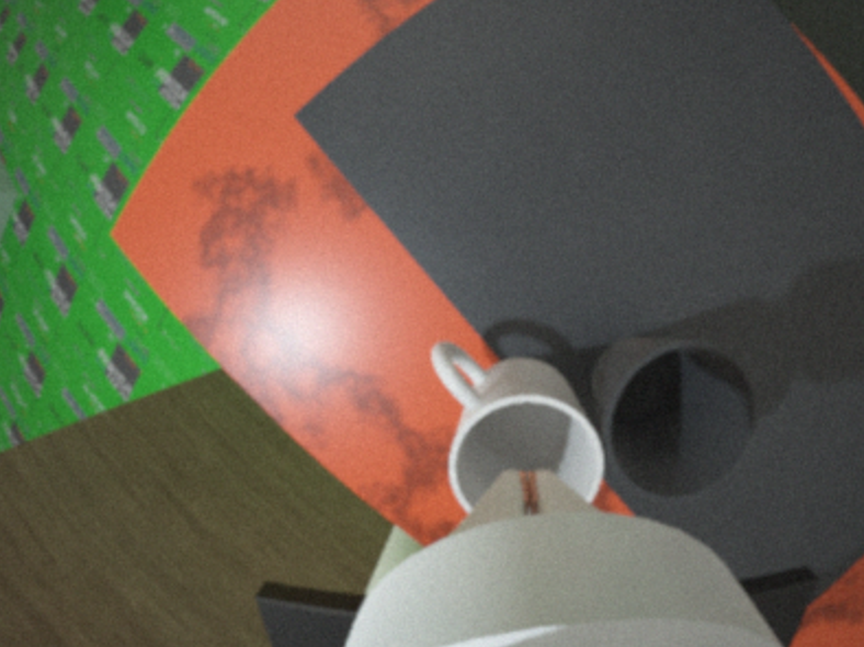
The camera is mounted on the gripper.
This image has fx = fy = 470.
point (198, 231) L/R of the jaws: Left
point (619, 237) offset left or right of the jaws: 75 mm right
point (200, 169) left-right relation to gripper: Left
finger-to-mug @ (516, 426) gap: 181 mm
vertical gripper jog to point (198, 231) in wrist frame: 99 mm up
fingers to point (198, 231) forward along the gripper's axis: 190 mm
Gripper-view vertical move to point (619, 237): Up
